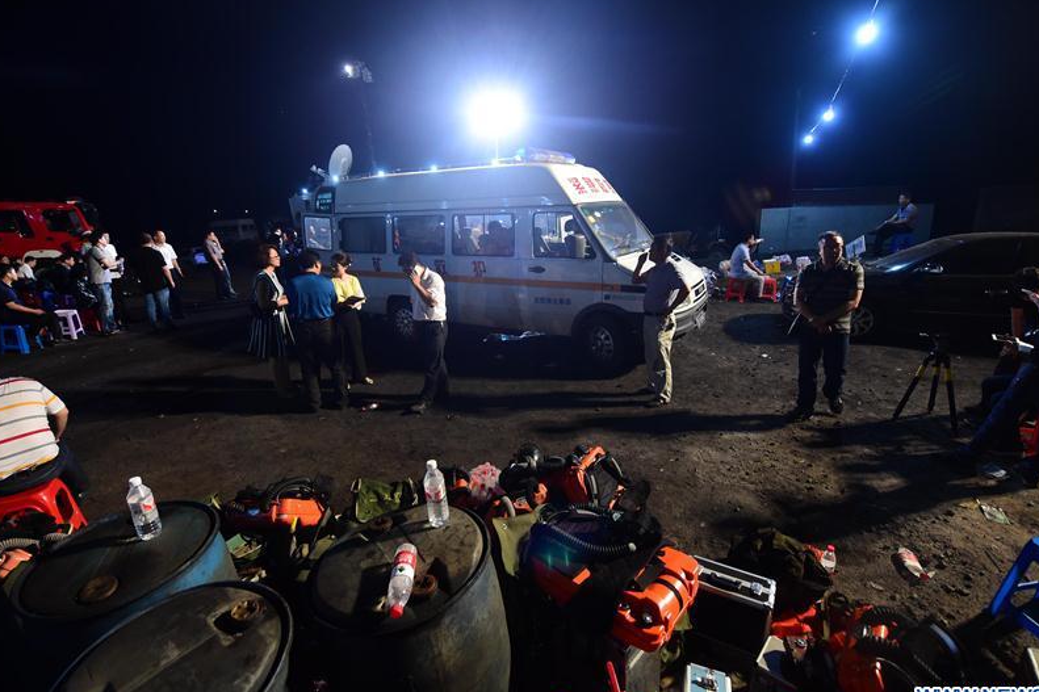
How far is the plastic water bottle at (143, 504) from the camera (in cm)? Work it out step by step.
Edge pixels: (133, 476), (150, 539)
Physical size: about 29.3 cm
Size in pixels = sqrt((150 - 133)^2 + (539 - 476)^2) = 65 px
Focal length: about 470 px
Distance from the camera = focal length * physical size / size in pixels = 470 * 29.3 / 65 = 211.9 cm
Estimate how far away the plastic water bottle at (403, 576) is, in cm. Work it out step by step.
Edge pixels: (410, 543), (393, 618)
Physical size: about 29.1 cm
Size in pixels = sqrt((410 - 393)^2 + (618 - 543)^2) = 77 px
Distance from the camera = focal length * physical size / size in pixels = 470 * 29.1 / 77 = 177.6 cm
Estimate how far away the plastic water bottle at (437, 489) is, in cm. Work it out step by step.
Edge pixels: (430, 459), (440, 527)
Physical size: about 31.9 cm
Size in pixels = sqrt((440 - 430)^2 + (527 - 459)^2) = 69 px
Distance from the camera = focal length * physical size / size in pixels = 470 * 31.9 / 69 = 217.3 cm
